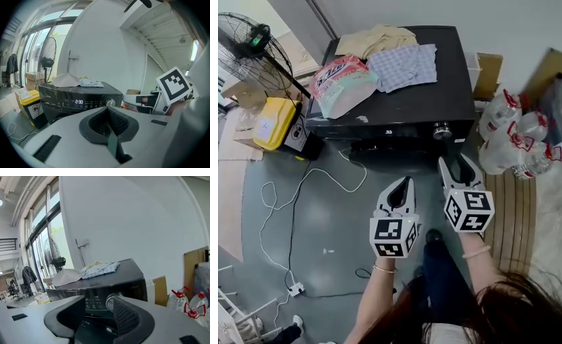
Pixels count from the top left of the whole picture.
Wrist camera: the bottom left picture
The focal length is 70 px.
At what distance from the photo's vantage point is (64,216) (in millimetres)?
1057

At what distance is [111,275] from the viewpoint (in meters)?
0.312

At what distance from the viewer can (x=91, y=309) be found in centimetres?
23.7

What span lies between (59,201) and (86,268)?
200.8cm

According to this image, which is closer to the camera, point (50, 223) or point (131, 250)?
point (131, 250)

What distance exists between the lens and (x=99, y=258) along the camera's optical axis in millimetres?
996

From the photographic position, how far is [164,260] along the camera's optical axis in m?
0.762

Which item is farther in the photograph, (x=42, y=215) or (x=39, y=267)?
(x=39, y=267)

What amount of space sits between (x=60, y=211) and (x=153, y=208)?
204.7 centimetres

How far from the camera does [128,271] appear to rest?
293 millimetres

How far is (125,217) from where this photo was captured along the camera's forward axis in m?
0.815

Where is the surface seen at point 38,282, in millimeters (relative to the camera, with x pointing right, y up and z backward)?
(-3014, -1036, -2354)

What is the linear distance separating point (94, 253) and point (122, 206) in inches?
30.42

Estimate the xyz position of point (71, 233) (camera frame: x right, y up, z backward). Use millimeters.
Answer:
(-559, 446, -1066)

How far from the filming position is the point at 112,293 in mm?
211

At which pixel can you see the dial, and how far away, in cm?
(110, 302), 19.7 cm

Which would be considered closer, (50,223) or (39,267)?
(50,223)

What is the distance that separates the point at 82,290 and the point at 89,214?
42.04 inches
